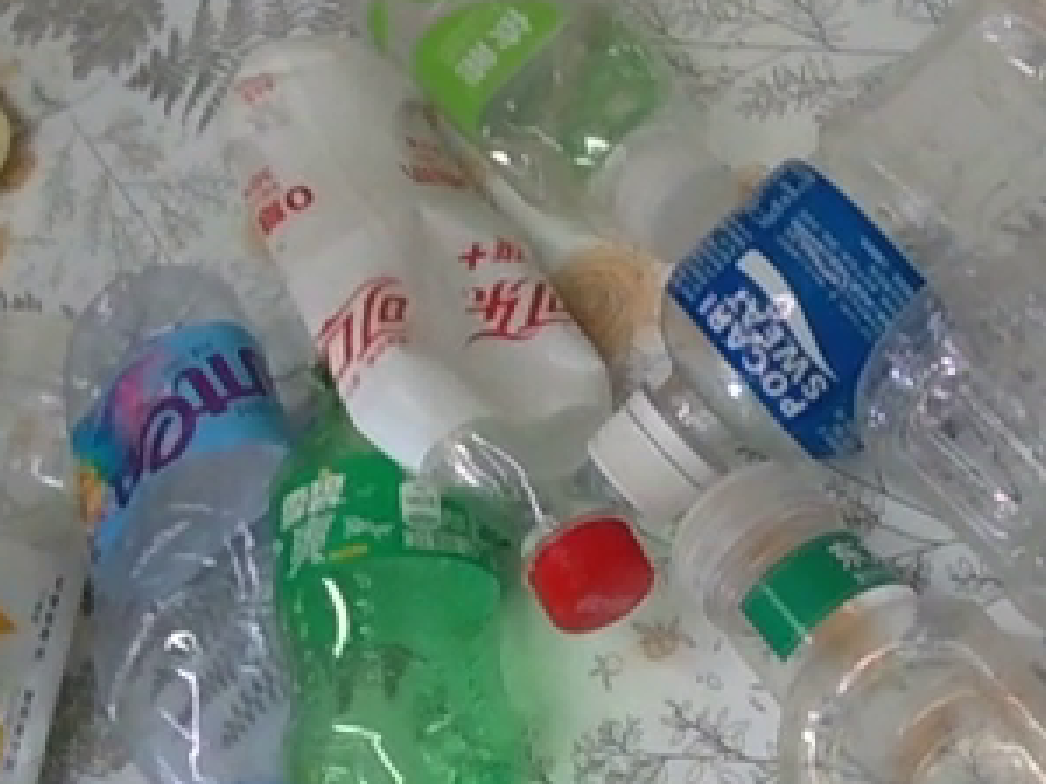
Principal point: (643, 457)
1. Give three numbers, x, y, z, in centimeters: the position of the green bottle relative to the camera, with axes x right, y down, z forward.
-5.7, 7.1, 33.4
